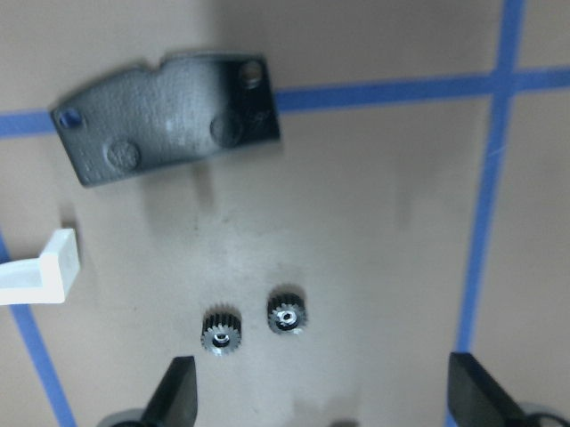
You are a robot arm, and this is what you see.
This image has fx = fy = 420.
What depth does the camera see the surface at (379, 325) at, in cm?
24.7 centimetres.

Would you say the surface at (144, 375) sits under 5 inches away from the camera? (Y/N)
N.

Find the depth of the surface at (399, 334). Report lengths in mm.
252 millimetres.

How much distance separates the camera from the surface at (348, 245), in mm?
221 millimetres.

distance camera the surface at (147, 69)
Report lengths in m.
0.166 metres.

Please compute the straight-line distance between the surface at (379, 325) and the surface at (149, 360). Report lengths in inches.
5.4 inches.

